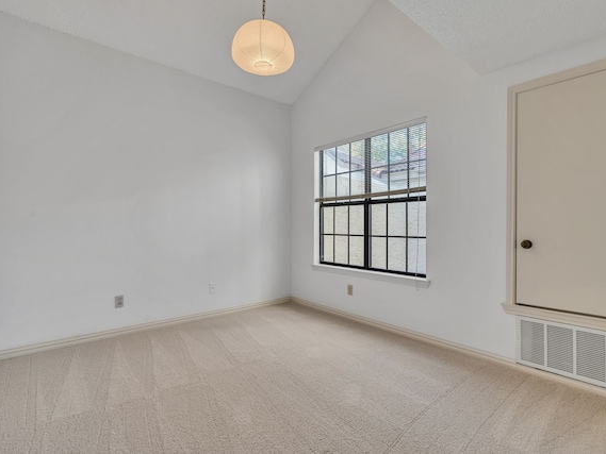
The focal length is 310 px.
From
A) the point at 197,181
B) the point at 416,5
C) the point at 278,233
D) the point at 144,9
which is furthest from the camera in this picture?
the point at 278,233

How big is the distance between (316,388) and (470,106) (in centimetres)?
249

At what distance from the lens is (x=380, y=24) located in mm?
3181

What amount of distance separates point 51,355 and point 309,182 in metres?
3.15

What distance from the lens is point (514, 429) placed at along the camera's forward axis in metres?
1.64

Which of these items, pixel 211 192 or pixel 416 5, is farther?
pixel 211 192

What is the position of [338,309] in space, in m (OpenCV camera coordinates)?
(0.42, 1.00, 3.68)

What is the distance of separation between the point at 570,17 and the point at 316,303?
11.1 feet

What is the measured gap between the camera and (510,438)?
1571 millimetres

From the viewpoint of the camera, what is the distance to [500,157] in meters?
2.37

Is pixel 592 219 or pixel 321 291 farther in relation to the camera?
pixel 321 291

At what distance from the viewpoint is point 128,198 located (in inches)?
121

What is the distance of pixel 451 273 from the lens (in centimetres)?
267

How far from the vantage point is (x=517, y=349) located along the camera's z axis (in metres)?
2.30

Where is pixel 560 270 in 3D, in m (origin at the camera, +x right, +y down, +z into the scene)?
(1.78, 0.30, 2.13)

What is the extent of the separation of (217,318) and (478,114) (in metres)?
3.31

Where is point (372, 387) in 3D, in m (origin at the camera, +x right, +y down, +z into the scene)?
(0.46, 1.08, 2.05)

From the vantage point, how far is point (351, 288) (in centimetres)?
351

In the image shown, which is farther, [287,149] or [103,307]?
[287,149]

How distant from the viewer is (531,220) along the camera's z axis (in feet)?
7.34

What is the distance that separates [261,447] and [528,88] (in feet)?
9.46

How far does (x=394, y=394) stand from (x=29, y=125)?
3.55 metres

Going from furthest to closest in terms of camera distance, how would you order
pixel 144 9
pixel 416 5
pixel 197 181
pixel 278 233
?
pixel 278 233, pixel 197 181, pixel 144 9, pixel 416 5
